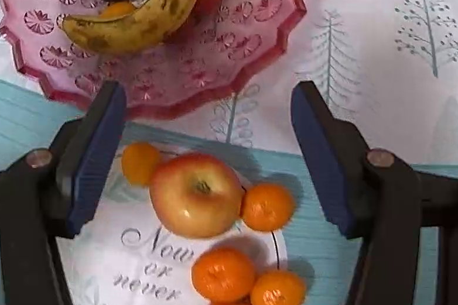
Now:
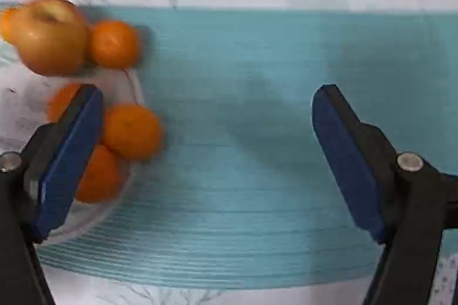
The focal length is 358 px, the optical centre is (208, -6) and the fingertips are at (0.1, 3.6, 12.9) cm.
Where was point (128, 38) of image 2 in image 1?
[286, 209]
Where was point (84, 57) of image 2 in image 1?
[233, 223]
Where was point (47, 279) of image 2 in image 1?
out of view
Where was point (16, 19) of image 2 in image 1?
[161, 188]
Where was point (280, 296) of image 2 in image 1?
out of view
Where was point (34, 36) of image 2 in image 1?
[187, 214]
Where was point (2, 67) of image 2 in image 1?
[123, 203]
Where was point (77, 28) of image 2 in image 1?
[232, 201]
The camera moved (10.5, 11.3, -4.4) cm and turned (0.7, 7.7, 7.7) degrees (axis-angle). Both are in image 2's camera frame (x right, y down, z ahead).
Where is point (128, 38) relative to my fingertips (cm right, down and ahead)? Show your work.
Same point in image 1: (286, 209)
Lens distortion: too large to triangulate
Estimated depth ≈ 26.5 cm
Right of the camera = (x - centre x) · depth / focal length = (128 - 208) · 26.5 / 358 = -5.9 cm
Down from the camera = (y - centre y) · depth / focal length = (38 - (-6)) · 26.5 / 358 = 3.3 cm
Offset = (right, down, depth) - fingertips = (-5.9, 3.3, 26.5) - (0.1, 3.6, 12.9) = (-6.0, -0.3, 13.6) cm
Is that point where the fingertips would close? no
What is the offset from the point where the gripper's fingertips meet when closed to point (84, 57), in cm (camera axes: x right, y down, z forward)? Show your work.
Same point in image 1: (233, 223)
Lens distortion: too large to triangulate
Estimated depth ≈ 26.1 cm
Right of the camera ≈ -9.5 cm
Down from the camera ≈ 4.9 cm
Offset = (right, down, depth) - fingertips = (-9.5, 4.9, 26.1) - (0.1, 3.6, 12.9) = (-9.6, 1.3, 13.2) cm
Is that point where the fingertips would close? no
